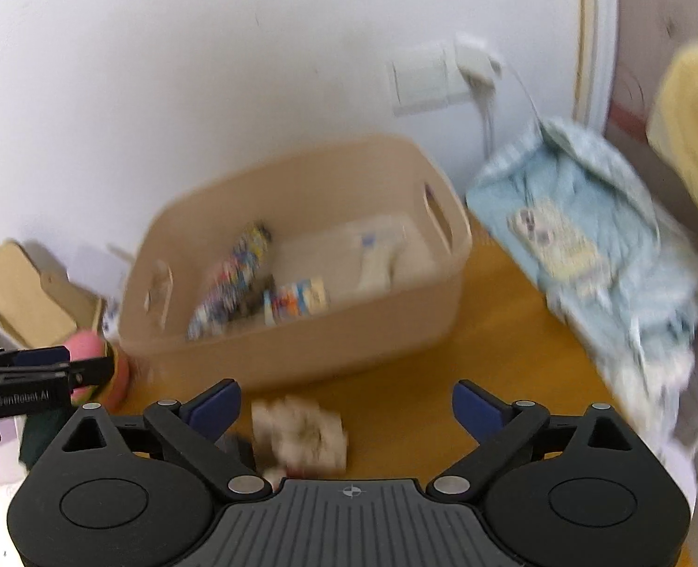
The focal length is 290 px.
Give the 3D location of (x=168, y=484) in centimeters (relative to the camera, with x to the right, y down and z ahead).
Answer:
(-4.1, 4.5, 4.3)

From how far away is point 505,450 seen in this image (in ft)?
0.193

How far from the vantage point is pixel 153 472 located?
0.151ft

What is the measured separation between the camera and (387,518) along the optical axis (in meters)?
0.042

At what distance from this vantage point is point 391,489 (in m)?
0.051

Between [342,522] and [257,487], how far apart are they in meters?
0.021

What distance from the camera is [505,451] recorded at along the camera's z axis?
0.192 feet

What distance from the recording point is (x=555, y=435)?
65 millimetres

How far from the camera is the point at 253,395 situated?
0.246 meters

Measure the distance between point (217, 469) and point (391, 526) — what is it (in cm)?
4.2

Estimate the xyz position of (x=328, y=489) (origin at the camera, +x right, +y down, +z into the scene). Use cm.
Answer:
(-0.5, 4.5, 5.1)

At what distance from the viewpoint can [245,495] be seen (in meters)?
0.046

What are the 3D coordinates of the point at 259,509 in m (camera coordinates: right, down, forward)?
(-0.018, 0.046, 0.043)

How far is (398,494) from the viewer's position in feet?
0.161

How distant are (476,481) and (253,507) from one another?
0.049m
